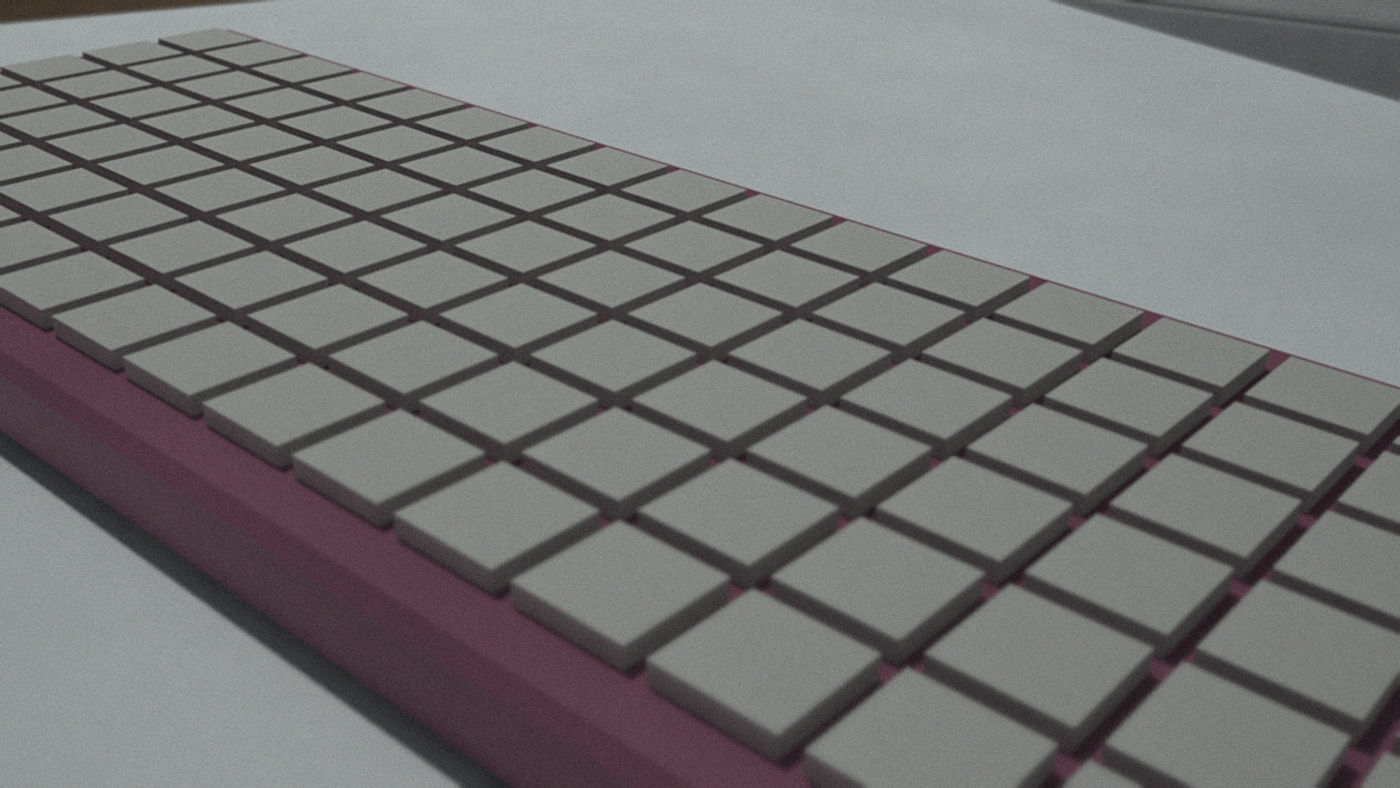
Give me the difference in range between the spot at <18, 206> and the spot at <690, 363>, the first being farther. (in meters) ~0.047 m
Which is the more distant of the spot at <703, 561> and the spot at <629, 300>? the spot at <629, 300>
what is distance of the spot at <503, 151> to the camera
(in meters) ~0.276 m
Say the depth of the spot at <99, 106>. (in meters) ~0.296 m
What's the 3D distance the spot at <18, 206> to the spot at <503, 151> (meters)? ~0.084 m
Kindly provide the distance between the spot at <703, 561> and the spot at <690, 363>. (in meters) ~0.046 m
